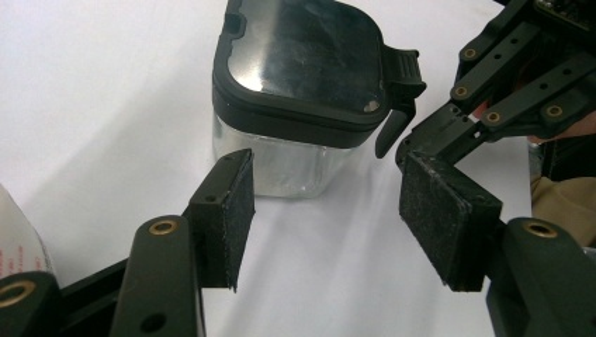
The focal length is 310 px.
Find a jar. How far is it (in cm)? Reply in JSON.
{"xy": [302, 84], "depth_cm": 12.4}
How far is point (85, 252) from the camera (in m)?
0.152
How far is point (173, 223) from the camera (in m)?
0.071
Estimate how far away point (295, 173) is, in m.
0.170
